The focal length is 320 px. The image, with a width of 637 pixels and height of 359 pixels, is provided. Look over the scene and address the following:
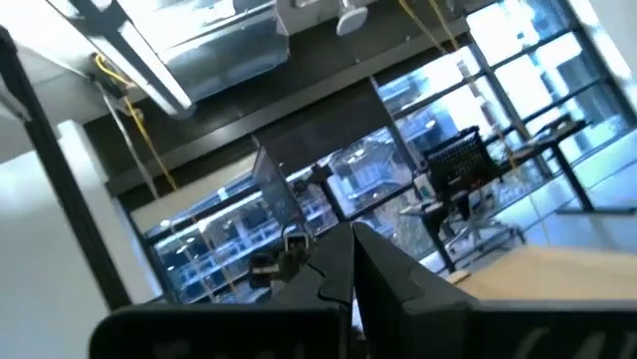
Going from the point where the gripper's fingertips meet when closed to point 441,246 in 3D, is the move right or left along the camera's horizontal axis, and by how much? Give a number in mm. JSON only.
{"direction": "right", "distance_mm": 945}

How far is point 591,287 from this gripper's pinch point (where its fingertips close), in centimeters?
37.3

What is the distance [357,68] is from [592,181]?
2692 millimetres

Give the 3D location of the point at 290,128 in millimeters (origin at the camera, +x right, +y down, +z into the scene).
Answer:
(-395, -582, 3675)

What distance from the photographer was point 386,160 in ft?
12.308

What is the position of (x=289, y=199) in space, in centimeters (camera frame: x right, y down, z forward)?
(-14.2, 8.1, 128.4)

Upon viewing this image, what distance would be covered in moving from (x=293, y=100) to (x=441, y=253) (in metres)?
2.224

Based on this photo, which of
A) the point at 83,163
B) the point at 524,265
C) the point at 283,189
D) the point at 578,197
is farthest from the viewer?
the point at 83,163

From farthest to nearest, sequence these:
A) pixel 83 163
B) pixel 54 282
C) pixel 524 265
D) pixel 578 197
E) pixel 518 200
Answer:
pixel 518 200 → pixel 83 163 → pixel 578 197 → pixel 54 282 → pixel 524 265

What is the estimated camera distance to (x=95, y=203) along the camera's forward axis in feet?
10.647

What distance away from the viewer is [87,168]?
330.9cm

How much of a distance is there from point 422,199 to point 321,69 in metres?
1.855

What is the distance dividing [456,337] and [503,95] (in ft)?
14.700

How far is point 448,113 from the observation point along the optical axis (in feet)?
12.484

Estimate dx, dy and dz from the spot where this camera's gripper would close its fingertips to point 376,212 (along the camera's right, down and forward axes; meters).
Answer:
(0.592, 0.370, 3.655)

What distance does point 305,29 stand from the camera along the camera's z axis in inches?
144.63

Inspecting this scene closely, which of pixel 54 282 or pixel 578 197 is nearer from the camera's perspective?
pixel 54 282

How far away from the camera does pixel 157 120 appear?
138.85 inches

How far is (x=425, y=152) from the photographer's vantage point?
241.8cm

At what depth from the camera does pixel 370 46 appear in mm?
3728

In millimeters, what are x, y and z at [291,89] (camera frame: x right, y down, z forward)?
(-381, -1016, 3646)

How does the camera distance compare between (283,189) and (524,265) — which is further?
(283,189)

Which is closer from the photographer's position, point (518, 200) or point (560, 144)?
point (560, 144)

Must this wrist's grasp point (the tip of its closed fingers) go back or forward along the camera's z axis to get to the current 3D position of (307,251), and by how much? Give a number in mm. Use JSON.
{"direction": "forward", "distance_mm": 467}

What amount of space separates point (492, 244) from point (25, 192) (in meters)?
4.108

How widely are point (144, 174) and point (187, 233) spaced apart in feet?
2.578

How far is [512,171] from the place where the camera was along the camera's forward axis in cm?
239.3
